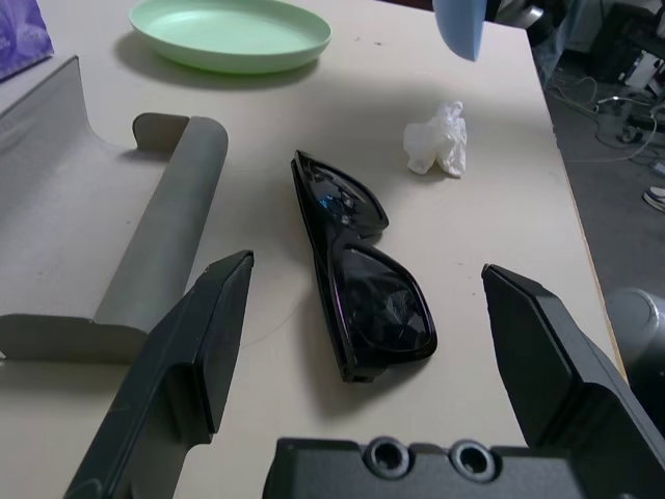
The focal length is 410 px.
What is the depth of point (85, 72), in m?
0.334
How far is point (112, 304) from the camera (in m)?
0.147
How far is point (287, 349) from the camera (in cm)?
17.5
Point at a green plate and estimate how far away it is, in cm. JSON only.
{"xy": [245, 36], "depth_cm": 43.4}
